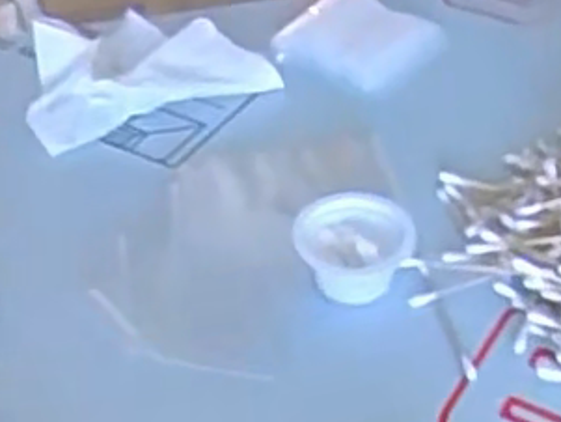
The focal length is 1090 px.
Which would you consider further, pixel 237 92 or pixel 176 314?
pixel 237 92

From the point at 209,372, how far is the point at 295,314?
0.048m

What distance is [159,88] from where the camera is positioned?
1.962ft

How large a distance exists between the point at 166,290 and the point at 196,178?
86 mm

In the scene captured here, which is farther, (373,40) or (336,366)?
(373,40)

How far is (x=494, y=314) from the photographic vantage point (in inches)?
19.11

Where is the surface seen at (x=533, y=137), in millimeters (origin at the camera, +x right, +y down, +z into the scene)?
(136, -39, 578)

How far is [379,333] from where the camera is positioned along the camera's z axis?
1.579ft

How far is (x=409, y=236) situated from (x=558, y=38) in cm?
20.6

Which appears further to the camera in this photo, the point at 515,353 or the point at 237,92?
the point at 237,92

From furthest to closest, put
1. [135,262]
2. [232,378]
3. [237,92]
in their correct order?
1. [237,92]
2. [135,262]
3. [232,378]

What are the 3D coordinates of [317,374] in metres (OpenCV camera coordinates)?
(0.016, 0.069, 0.465)

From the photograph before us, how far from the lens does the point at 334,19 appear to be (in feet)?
2.135

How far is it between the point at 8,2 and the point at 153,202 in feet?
0.831

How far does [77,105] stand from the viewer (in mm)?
597

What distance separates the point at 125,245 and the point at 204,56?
135mm

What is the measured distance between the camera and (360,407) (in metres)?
0.453

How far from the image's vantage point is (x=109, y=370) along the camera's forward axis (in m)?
0.478

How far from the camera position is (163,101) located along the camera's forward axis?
1.967 feet

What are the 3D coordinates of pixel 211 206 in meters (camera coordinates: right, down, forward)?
(-0.034, -0.002, 0.542)

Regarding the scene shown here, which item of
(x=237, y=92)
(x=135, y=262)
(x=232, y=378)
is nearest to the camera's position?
(x=232, y=378)

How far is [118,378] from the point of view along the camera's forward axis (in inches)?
18.69

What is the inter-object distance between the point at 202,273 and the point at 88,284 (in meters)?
0.053
